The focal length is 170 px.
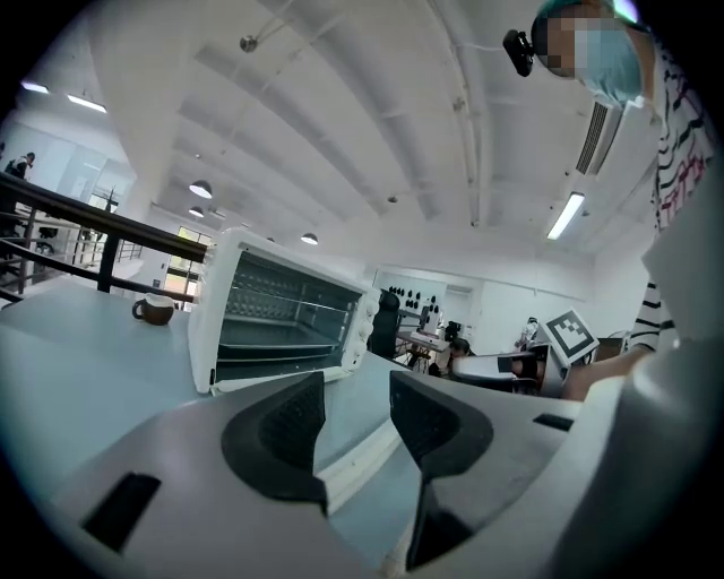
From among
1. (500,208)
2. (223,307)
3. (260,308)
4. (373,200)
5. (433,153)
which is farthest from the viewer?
(373,200)

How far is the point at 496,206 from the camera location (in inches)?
107.14

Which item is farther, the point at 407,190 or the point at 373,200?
the point at 373,200

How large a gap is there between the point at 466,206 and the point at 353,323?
13.375 ft

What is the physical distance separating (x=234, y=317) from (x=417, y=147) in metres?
3.387

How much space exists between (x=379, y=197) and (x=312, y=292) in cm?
412.7

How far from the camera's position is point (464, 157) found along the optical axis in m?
1.943

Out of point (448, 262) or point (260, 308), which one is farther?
point (448, 262)

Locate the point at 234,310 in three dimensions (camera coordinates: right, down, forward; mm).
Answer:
(-354, 57, 420)

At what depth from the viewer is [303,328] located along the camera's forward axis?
0.571 meters

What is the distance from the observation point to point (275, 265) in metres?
0.276

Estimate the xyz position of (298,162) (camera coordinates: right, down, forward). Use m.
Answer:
(-1.340, -2.786, 3.091)

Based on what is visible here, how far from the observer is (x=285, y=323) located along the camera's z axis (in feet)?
1.849

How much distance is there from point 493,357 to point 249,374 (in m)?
0.399

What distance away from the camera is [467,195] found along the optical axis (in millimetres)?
2797

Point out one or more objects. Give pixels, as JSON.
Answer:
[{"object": "wire rack", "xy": [296, 296]}]

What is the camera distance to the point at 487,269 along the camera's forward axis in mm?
3267

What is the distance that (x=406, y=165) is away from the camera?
8.960 ft
